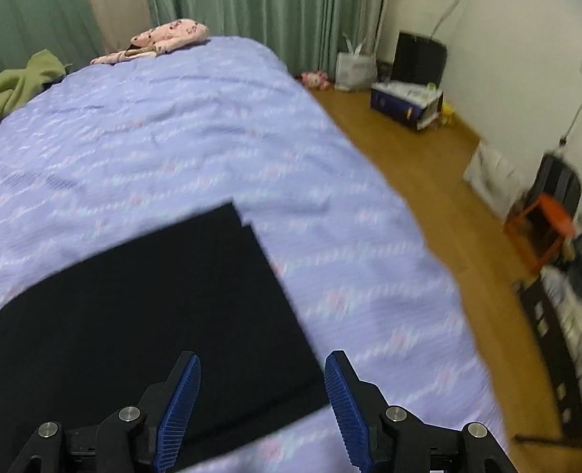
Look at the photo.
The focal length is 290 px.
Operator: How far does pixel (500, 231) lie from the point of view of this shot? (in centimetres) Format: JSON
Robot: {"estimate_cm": 114.6}
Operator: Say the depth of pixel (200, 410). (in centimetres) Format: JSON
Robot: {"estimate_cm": 18.0}
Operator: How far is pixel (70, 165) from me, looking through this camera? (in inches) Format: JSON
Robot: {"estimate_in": 13.8}
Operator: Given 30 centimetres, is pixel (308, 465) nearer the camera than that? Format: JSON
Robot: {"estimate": true}
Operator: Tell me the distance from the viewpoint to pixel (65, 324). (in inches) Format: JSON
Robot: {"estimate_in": 8.0}
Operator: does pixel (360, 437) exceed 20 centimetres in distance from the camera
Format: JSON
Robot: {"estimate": false}
